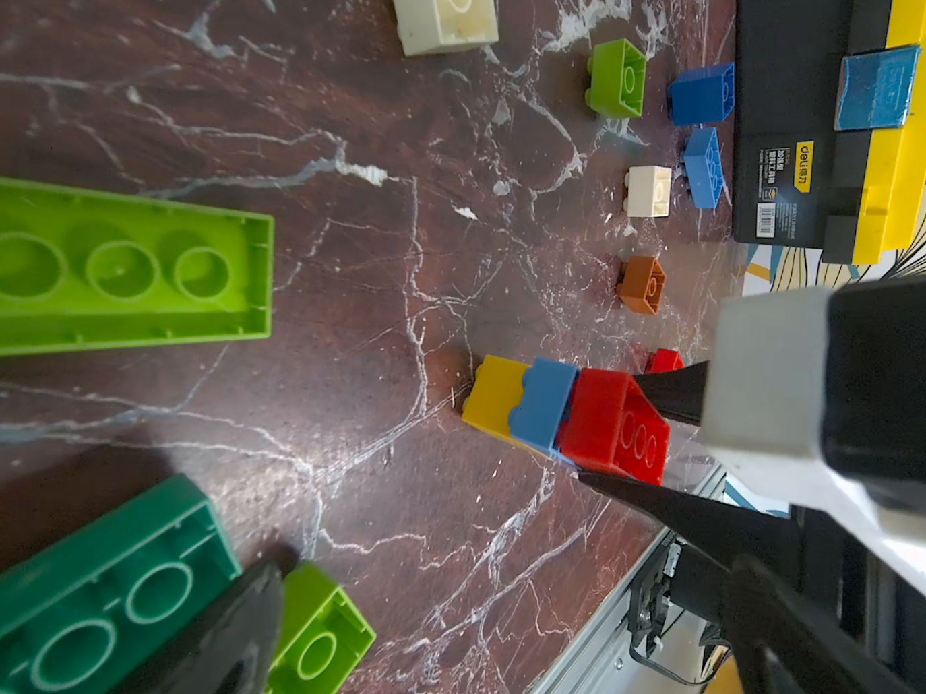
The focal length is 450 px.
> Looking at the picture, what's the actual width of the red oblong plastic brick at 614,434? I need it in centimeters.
3.3 centimeters
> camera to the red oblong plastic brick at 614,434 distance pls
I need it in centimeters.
15.7 centimeters
